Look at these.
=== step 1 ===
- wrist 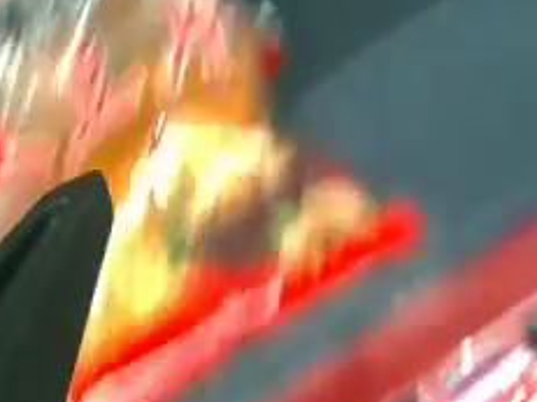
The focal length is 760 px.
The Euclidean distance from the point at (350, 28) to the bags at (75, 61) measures 15 cm.
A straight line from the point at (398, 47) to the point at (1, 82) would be 19 cm long.
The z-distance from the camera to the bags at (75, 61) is 34 cm.
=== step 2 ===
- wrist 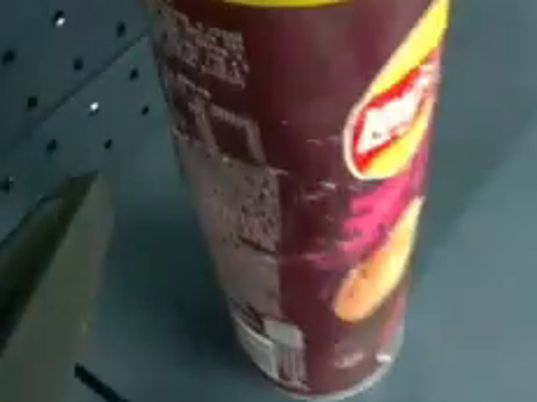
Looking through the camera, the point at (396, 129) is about 17 cm away.
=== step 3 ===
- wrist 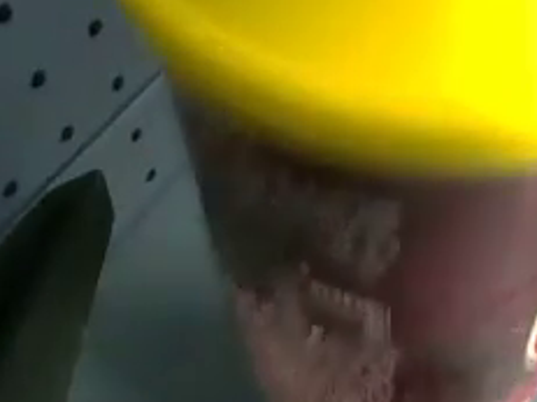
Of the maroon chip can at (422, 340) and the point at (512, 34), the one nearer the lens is the point at (512, 34).
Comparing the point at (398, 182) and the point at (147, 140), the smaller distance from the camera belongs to the point at (398, 182).
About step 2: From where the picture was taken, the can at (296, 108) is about 16 cm away.
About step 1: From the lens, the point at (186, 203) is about 31 cm away.
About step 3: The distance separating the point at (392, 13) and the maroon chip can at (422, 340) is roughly 5 cm.
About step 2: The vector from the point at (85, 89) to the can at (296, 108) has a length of 20 cm.
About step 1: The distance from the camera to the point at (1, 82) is 35 cm.
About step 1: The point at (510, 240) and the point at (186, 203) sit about 13 cm from each other.
